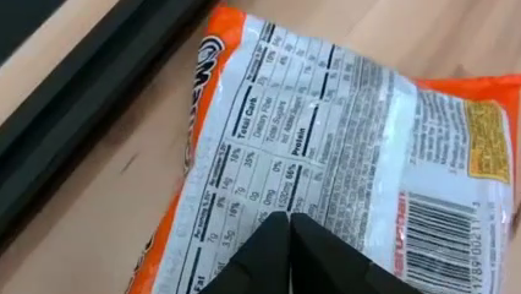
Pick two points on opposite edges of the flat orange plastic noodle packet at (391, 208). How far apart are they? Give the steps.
Actual size ≈ 9.0 cm
Edge pixels: (191, 162), (508, 235)
Size in the image = sqrt((508 - 191)^2 + (235 - 162)^2) = 325 px
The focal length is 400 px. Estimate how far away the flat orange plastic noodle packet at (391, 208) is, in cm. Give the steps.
Depth = focal length * actual size / size in the image = 400 * 9.0 / 325 = 11.1 cm
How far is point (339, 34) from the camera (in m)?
0.143
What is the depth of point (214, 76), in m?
0.115
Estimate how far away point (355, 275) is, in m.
0.069
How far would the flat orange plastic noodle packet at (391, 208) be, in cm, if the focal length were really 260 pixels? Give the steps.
Depth = focal length * actual size / size in the image = 260 * 9.0 / 325 = 7.2 cm
